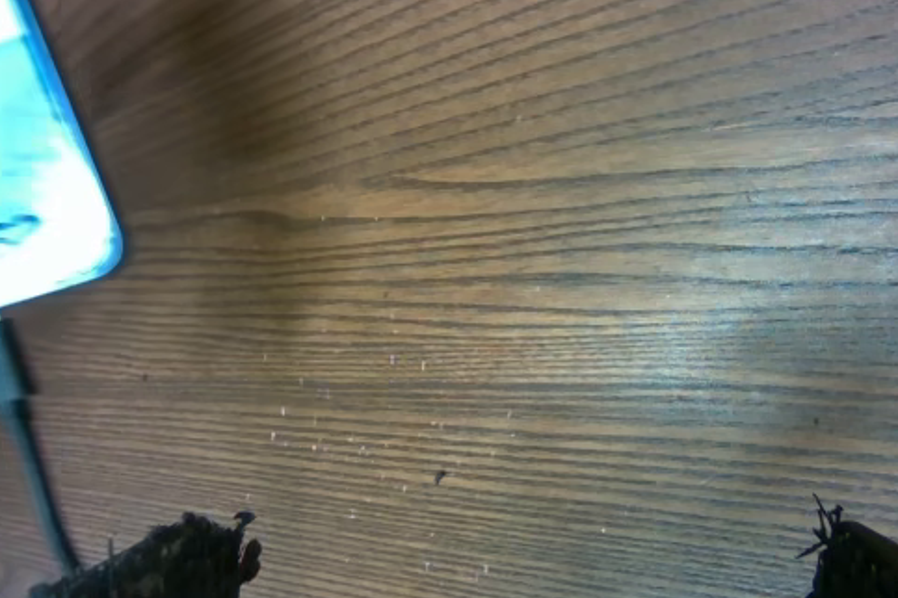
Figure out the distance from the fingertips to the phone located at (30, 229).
14.2 centimeters
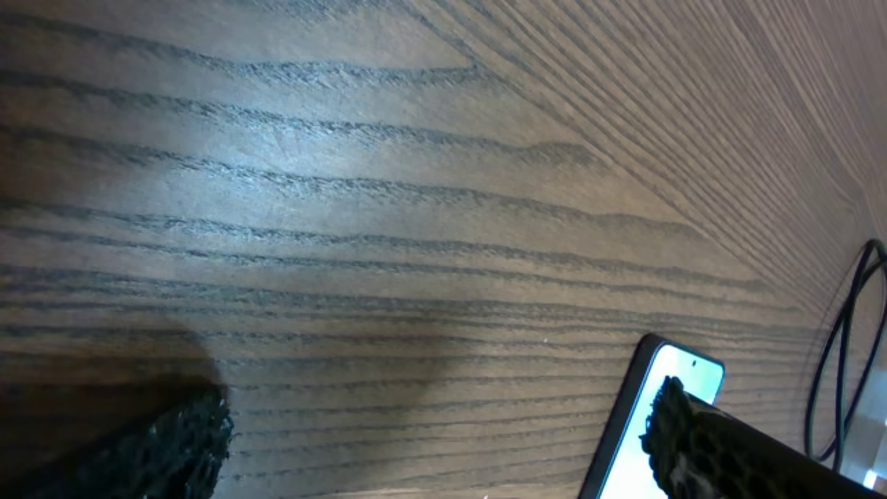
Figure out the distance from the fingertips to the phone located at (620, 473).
13.6 centimeters
